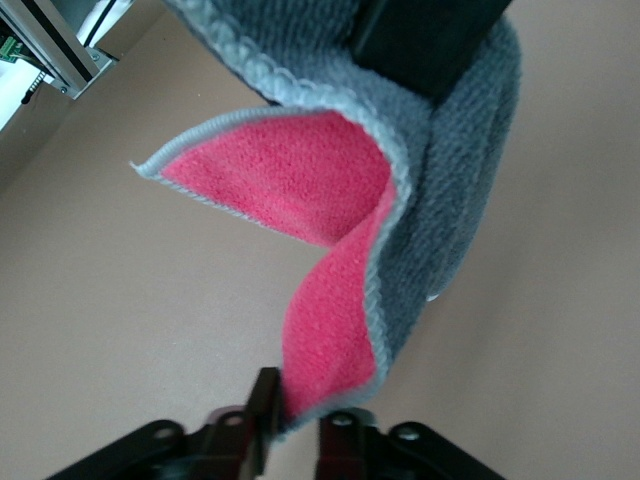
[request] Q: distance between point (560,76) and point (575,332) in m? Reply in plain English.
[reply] distance from point (560,76) to point (575,332) is roughly 0.355 m
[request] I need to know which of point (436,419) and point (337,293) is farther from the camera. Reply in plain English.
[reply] Between point (337,293) and point (436,419), the one that lies farther from the camera is point (436,419).
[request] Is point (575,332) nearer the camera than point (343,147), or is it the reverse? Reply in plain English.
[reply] Of point (575,332) and point (343,147), the one in front from the camera's view is point (343,147).
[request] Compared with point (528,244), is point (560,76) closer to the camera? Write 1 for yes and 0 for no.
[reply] 0
